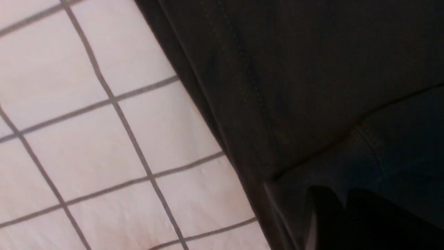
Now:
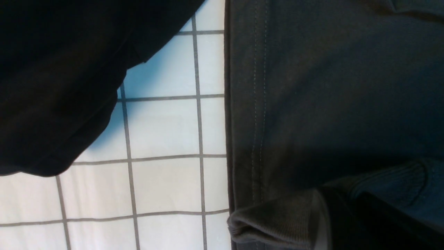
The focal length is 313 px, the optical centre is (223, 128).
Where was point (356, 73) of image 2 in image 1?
out of view
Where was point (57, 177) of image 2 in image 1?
out of view
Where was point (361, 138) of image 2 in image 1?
out of view
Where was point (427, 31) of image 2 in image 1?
out of view
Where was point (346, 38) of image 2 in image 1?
out of view
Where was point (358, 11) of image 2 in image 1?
out of view
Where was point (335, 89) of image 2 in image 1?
out of view
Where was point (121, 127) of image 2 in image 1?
out of view
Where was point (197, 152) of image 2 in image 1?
out of view
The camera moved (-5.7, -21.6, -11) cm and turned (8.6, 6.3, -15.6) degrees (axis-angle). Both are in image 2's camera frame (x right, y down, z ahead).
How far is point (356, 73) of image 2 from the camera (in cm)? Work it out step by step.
In image 1: out of view, so can't triangulate
Depth by eye: about 19.9 cm
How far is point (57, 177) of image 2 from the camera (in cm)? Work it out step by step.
In image 1: out of view, so can't triangulate
Depth by eye: about 20.8 cm
